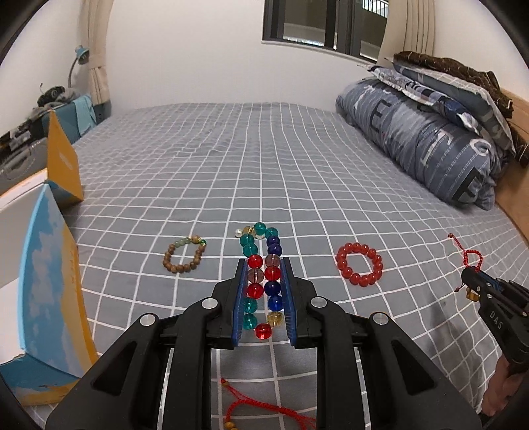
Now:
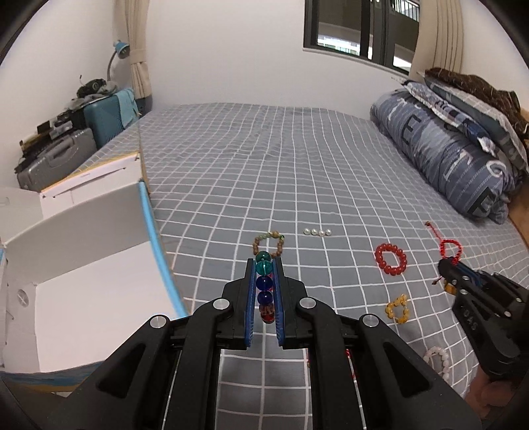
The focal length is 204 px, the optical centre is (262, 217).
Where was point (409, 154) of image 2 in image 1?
[380, 142]
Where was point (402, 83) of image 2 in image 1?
[369, 69]
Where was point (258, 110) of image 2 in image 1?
[213, 108]
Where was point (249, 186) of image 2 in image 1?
[182, 184]
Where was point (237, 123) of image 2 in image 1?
[189, 122]
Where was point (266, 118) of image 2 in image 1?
[221, 116]
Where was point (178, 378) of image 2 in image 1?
on the gripper
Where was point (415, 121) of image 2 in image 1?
[385, 106]
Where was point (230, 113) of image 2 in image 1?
[184, 113]
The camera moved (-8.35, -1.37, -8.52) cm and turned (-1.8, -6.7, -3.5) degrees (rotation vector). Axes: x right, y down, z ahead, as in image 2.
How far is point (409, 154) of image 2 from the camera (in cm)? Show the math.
Match in image 1: (380, 142)
Lens distortion: too large to triangulate
Depth ≈ 73.6 cm
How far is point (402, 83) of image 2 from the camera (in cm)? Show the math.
Match in image 1: (369, 69)
Lens distortion: too large to triangulate
Depth ≈ 69.4 cm
